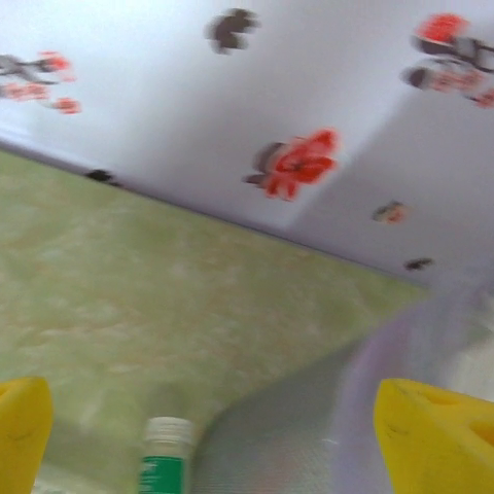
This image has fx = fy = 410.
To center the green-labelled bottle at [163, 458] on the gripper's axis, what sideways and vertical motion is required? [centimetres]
The gripper should go 4.0 centimetres to the left and 23.5 centimetres down.
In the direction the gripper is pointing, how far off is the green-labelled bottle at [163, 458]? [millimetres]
That'd be 130 millimetres.
